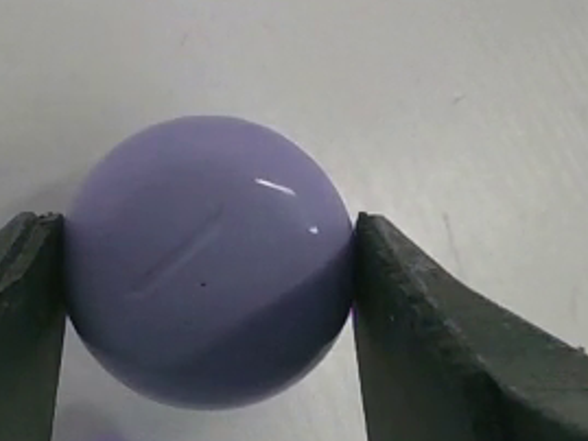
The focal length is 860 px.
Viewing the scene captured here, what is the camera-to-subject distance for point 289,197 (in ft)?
0.44

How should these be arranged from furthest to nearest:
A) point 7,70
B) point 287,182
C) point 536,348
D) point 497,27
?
point 497,27, point 7,70, point 287,182, point 536,348

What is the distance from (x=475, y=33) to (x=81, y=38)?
0.10m

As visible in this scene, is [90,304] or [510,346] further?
[90,304]

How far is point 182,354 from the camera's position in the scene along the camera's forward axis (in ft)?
0.44

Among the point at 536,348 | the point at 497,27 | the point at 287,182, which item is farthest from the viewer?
the point at 497,27

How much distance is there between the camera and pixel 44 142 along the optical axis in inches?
7.79

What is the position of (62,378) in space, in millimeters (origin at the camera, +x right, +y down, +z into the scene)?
(-53, 36, 195)

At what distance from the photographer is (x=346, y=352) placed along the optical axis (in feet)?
0.69

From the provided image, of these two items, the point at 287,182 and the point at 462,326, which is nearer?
the point at 462,326

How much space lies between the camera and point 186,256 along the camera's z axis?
0.432 ft

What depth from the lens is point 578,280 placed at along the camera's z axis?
0.733 feet

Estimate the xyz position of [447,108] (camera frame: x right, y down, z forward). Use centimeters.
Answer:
(3.8, -2.9, 22.0)

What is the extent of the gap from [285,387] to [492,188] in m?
0.10

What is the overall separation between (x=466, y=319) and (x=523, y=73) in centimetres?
14.0

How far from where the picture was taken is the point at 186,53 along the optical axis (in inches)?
8.14

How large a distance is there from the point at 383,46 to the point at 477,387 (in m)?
0.15

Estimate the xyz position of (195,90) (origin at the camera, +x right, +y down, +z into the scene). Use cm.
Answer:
(-2.4, -3.2, 20.6)

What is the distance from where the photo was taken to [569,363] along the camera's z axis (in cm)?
8.9

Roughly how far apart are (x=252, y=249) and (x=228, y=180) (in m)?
0.01

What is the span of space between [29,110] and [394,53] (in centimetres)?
9.2

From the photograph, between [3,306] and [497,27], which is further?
[497,27]

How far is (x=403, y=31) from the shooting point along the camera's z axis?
219 millimetres
